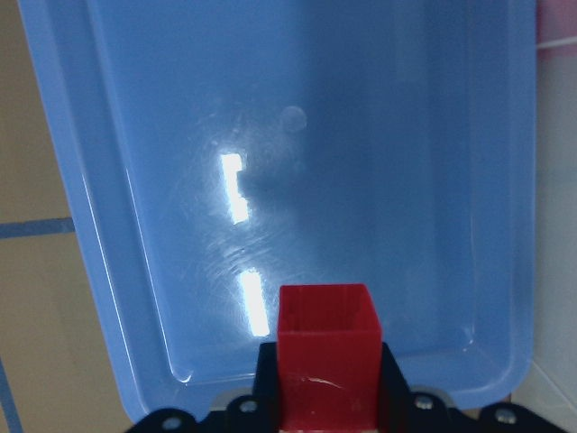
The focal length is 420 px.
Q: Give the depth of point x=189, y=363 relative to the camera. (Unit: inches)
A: 11.5in.
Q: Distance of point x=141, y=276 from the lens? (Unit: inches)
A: 10.7in.
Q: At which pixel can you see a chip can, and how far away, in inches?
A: Not in view.
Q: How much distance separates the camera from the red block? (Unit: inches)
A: 5.2in.
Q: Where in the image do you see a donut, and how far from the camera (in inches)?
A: No donut visible.
